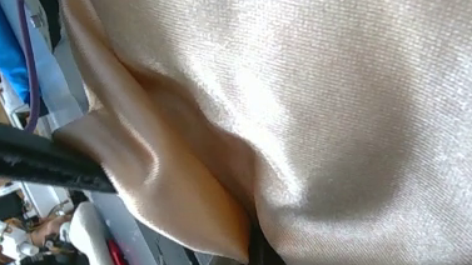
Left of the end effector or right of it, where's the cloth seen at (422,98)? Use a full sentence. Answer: To grasp the cloth seen at (422,98), the jaws have to slide right.
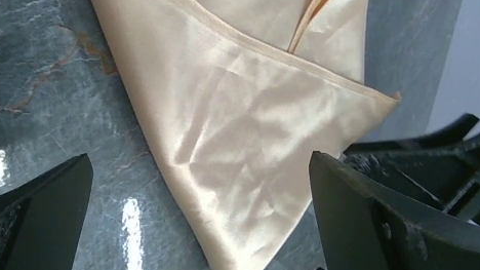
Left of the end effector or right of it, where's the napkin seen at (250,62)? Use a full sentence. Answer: To grasp the napkin seen at (250,62), the jaws have to slide right.
